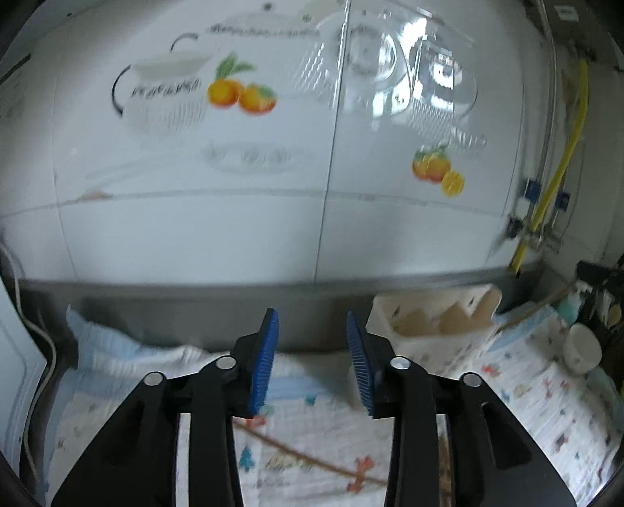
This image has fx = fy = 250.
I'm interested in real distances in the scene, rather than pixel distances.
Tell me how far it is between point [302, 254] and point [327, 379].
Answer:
0.165m.
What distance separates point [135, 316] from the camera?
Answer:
0.242m.
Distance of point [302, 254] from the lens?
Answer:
0.281m.
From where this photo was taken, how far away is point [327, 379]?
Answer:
0.292m.
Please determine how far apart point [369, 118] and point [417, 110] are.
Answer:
0.063m.
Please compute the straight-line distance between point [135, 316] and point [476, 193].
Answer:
0.494m.
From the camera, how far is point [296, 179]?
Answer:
0.238m.
